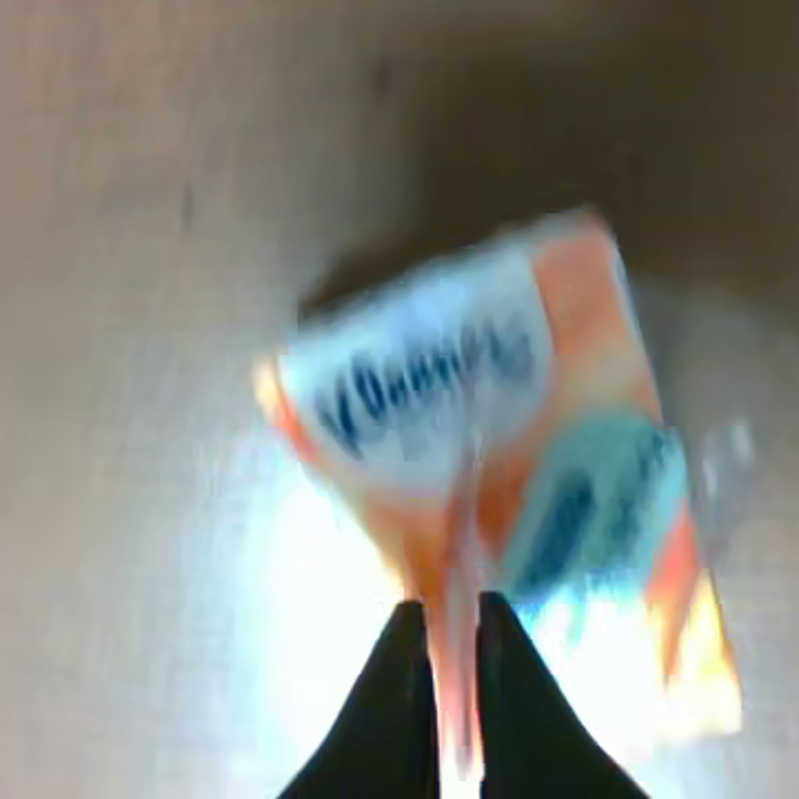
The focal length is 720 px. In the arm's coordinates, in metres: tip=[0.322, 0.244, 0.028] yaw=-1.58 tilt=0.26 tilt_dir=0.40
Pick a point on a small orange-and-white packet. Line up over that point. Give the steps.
Small orange-and-white packet: at (484, 444)
Going straight down, the gripper lands at: (455, 548)
Gap right in the picture ≈ 0.006 m
Gap up in the picture ≈ 0.026 m
Picture right, in the arm's axes = (cos(yaw), sin(yaw)) = (cos(-1.58), sin(-1.58)) = (-0.009, -1.000)
Picture up, in the arm's axes = (-sin(yaw), cos(yaw)) = (1.000, -0.009)
Move = gap right · picture right + gap up · picture up = 0.006 · (-0.009, -1.000) + 0.026 · (1.000, -0.009) = (0.026, -0.006) m
New position = tip + move = (0.322, 0.244) + (0.026, -0.006) = (0.348, 0.238) m
Distance to move = √(0.026² + (-0.006)²) = 0.027 m
Lined up already (within 0.02 m)? 0.027 ≥ 0.02, so no
